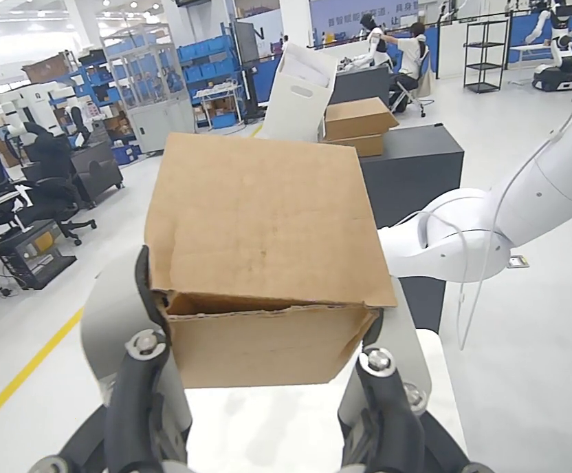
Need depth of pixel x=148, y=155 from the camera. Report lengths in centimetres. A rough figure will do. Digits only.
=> 652
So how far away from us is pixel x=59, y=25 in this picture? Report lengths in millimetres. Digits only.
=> 6646
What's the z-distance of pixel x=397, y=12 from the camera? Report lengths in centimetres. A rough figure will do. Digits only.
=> 695
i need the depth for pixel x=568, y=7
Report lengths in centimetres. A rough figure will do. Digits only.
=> 508
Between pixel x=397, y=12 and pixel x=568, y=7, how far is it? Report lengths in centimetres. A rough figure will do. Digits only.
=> 292
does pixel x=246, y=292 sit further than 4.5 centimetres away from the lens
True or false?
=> true
